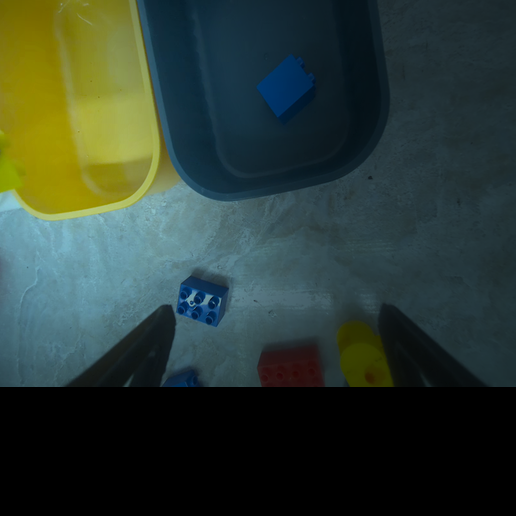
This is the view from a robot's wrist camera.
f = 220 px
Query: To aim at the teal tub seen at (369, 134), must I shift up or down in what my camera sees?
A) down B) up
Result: B) up
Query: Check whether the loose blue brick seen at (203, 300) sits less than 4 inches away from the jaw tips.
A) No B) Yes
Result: A) No
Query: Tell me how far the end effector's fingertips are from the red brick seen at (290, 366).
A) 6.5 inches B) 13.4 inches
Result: A) 6.5 inches
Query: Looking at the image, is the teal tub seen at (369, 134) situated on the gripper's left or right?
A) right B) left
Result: A) right
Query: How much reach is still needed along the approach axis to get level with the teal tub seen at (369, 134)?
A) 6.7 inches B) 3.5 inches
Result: B) 3.5 inches
